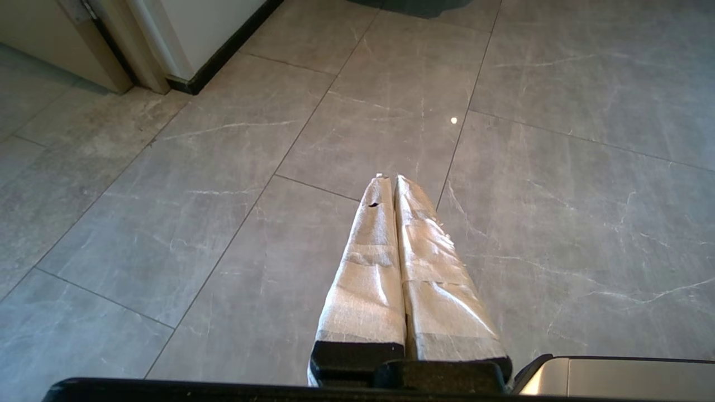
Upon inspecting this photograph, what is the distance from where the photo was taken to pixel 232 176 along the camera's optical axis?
0.925 m

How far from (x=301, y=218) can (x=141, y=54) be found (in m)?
0.662

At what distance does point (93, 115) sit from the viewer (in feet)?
3.453

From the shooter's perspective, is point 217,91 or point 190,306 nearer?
point 190,306

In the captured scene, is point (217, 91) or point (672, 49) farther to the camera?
point (672, 49)

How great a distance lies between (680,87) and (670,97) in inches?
2.78

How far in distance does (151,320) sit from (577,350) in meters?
0.838

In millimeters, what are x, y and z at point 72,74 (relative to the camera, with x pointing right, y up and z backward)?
(-908, 426, -1160)

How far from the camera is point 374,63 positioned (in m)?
1.174

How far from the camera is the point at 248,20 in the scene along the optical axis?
4.069 feet

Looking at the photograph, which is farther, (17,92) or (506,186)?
(17,92)

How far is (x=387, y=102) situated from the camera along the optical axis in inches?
42.28

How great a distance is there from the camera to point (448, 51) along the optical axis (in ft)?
3.965

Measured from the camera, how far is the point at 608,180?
0.911m

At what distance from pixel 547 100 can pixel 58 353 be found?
1347 millimetres

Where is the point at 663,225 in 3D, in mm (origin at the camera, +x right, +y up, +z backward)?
(721, -44, -839)

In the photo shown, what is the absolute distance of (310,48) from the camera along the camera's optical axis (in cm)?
122.2

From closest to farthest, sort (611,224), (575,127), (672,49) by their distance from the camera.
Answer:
(611,224) → (575,127) → (672,49)

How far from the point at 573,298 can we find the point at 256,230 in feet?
2.296

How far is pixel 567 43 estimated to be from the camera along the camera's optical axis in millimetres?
1231

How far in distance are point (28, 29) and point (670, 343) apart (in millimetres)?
1773

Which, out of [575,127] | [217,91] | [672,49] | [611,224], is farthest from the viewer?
[672,49]

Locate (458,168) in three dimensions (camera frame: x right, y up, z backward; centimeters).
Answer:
(26.5, 10.0, -93.4)
